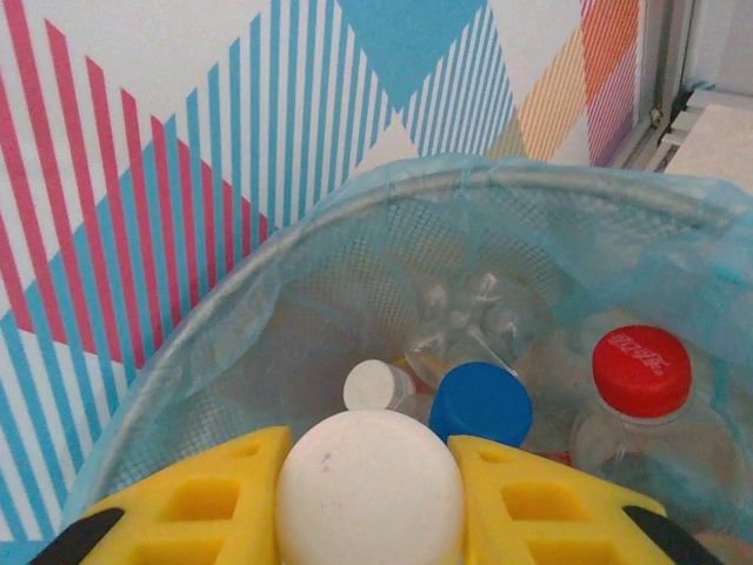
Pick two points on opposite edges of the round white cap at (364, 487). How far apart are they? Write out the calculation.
Real span ≈ 3.0 cm
Edges: (277, 487), (462, 487)
Apparent span = 462 - 277 = 185 px
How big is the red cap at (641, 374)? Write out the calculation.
Real span ≈ 3.2 cm
Edges: (641, 325), (641, 418)
Apparent span = 418 - 325 = 93 px
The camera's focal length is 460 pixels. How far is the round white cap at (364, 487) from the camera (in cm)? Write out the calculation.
Distance = focal length * real span / apparent span = 460 * 3.0 / 185 = 7.5 cm
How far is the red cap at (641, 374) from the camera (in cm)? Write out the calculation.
Distance = focal length * real span / apparent span = 460 * 3.2 / 93 = 15.8 cm
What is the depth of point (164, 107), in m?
0.16
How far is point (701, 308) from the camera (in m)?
0.14
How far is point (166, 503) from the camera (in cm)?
6.8
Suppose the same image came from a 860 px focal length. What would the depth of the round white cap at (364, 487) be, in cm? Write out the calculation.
Distance = focal length * real span / apparent span = 860 * 3.0 / 185 = 13.9 cm
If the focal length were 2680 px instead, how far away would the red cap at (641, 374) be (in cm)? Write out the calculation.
Distance = focal length * real span / apparent span = 2680 * 3.2 / 93 = 92.2 cm
